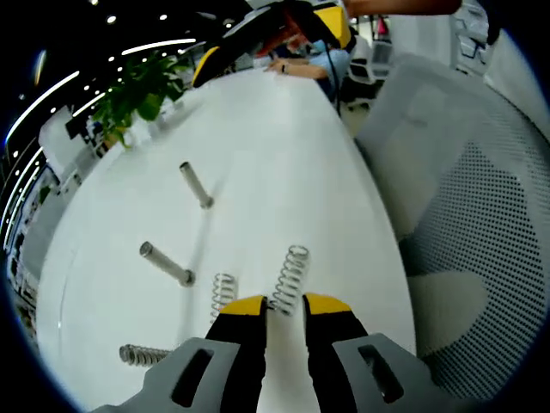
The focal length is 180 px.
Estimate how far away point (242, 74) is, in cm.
105.2
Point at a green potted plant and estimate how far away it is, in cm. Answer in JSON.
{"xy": [151, 81], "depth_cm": 32.4}
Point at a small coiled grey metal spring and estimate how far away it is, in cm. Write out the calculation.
Location: (287, 294)
Endpoints: (279, 275), (302, 283)
Apparent size = √((302 - 279)² + (283 - 275)²) = 24 px
Real size ≈ 1.8 cm
Distance from the camera = focal length · real size / apparent size = 180 · 1.8 / 24 = 13.5 cm
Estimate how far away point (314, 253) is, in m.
0.142
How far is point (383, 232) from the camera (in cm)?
14.1
